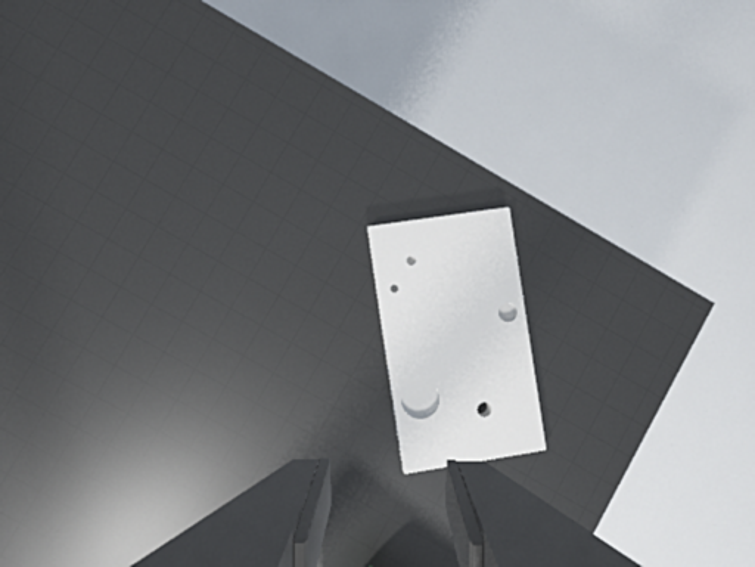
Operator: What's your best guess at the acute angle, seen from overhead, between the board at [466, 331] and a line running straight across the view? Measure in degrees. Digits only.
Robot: 82
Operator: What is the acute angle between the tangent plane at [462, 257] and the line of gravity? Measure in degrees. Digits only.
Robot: 90
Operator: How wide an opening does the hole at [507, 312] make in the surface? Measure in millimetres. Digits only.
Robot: 17
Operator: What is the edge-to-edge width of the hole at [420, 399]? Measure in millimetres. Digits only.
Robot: 34
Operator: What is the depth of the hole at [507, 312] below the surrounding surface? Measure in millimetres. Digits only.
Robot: 6
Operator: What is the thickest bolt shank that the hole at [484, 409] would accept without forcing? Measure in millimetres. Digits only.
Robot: 14
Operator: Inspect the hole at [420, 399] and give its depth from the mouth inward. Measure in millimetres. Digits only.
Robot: 5
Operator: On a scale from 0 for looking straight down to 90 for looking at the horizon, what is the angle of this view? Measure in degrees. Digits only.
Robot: 3
